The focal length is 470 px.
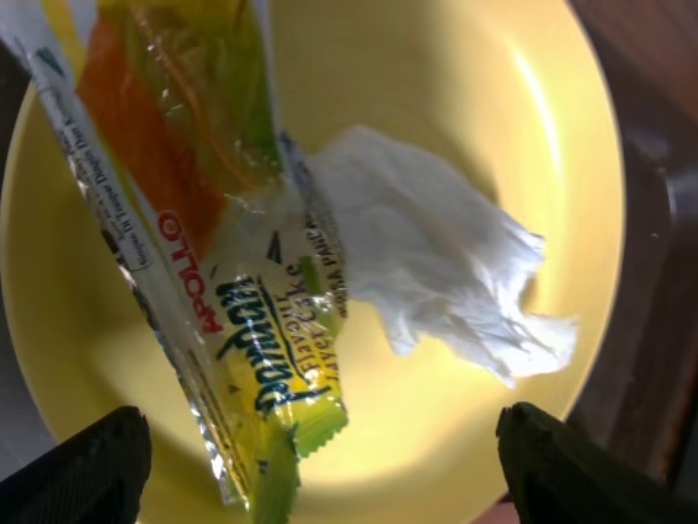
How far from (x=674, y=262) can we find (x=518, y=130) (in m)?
0.12

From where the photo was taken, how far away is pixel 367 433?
154 mm

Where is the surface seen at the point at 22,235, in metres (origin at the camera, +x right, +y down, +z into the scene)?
(-0.067, -0.006, 0.093)

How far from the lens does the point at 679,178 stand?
217 millimetres

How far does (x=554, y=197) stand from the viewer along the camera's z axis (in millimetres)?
166

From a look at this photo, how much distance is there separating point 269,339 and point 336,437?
0.05m

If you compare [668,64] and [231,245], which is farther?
[668,64]

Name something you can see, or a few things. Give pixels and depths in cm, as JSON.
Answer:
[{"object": "crumpled white tissue", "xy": [434, 262], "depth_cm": 13.0}, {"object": "green-and-orange snack wrapper", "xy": [201, 248], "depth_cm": 9.8}, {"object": "plate", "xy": [506, 117], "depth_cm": 15.6}]

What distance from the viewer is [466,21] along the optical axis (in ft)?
0.47

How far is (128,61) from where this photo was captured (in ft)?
0.27

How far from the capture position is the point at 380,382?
0.15 m

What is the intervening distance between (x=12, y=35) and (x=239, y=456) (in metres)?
0.09

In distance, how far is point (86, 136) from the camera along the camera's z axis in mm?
77

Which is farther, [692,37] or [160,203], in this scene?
[692,37]

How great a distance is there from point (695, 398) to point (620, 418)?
6.3 cm

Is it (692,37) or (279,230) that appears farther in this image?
(692,37)

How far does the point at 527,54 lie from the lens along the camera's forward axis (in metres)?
0.15

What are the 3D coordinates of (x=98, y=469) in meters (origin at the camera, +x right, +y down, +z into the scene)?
(-0.042, 0.035, 0.076)
